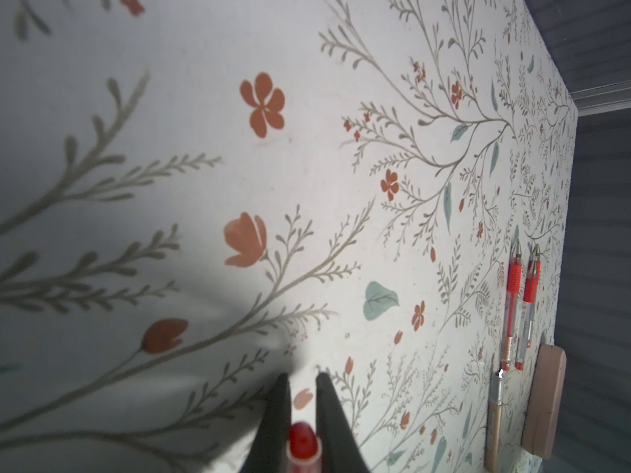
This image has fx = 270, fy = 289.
tool tip to the red cap at <303, 442>:
2.0 cm
